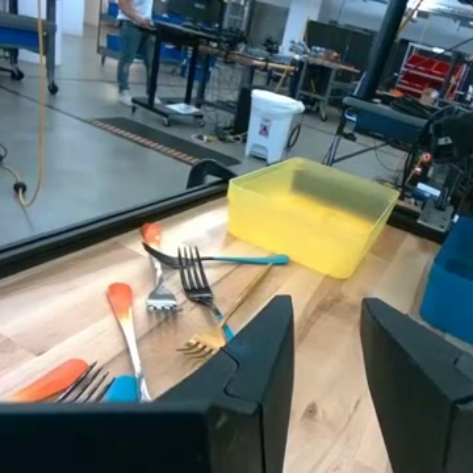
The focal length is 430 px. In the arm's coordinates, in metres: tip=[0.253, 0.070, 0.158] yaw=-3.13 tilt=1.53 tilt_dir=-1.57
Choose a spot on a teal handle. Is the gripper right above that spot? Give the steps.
Teal handle: at (279, 260)
Spot straight below the gripper: below the picture
Error right in the picture ≈ 0.012 m
Error up in the picture ≈ 0.354 m
Picture right, in the arm's axes = (cos(yaw), sin(yaw)) = (cos(-3.13), sin(-3.13)) = (-1.000, -0.012)
Picture up, in the arm's axes = (-sin(yaw), cos(yaw)) = (0.012, -1.000)
Move = error right × picture right + error up × picture up = 0.012 × (-1.000, -0.012) + 0.354 × (0.012, -1.000) = (-0.008, -0.354) m
Goal = tip + move = (0.253, 0.070) + (-0.008, -0.354) = (0.245, -0.284) m
Distance to move = √((-0.008)² + (-0.354)²) = 0.354 m
Lined up (within 0.02 m)? 0.354 ≥ 0.02, so no
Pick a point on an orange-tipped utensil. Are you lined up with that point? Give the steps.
Orange-tipped utensil: at (121, 297)
Spot straight below the gripper: below the picture
Error right in the picture ≈ -0.122 m
Error up in the picture ≈ 0.227 m
Picture right, in the arm's axes = (cos(yaw), sin(yaw)) = (cos(-3.13), sin(-3.13)) = (-1.000, -0.012)
Picture up, in the arm's axes = (-sin(yaw), cos(yaw)) = (0.012, -1.000)
Move = error right × picture right + error up × picture up = -0.122 × (-1.000, -0.012) + 0.227 × (0.012, -1.000) = (0.125, -0.226) m
Goal = tip + move = (0.253, 0.070) + (0.125, -0.226) = (0.378, -0.156) m
Distance to move = √(0.125² + (-0.226)²) = 0.258 m
Lined up (within 0.02 m)? 0.258 ≥ 0.02, so no
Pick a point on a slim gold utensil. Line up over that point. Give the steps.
Slim gold utensil: at (205, 342)
Spot straight below the gripper: below the picture
Error right in the picture ≈ -0.041 m
Error up in the picture ≈ 0.193 m
Picture right, in the arm's axes = (cos(yaw), sin(yaw)) = (cos(-3.13), sin(-3.13)) = (-1.000, -0.012)
Picture up, in the arm's axes = (-sin(yaw), cos(yaw)) = (0.012, -1.000)
Move = error right × picture right + error up × picture up = -0.041 × (-1.000, -0.012) + 0.193 × (0.012, -1.000) = (0.043, -0.193) m
Goal = tip + move = (0.253, 0.070) + (0.043, -0.193) = (0.296, -0.123) m
Distance to move = √(0.043² + (-0.193)²) = 0.198 m
Already lined up (within 0.02 m)? 0.198 ≥ 0.02, so no
